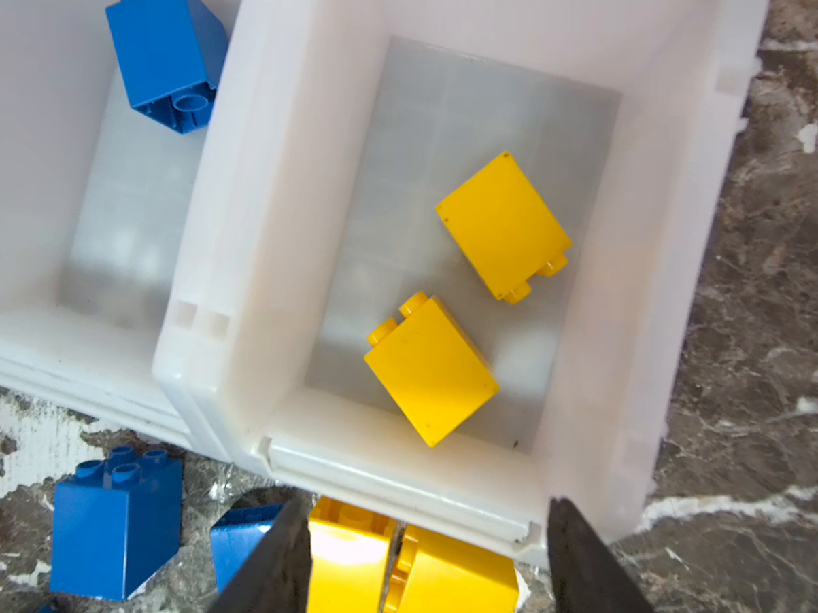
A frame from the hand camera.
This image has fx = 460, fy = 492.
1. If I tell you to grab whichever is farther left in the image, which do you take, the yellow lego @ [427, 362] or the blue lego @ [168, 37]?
The blue lego
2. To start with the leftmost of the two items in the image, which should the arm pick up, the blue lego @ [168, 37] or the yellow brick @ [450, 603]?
The blue lego
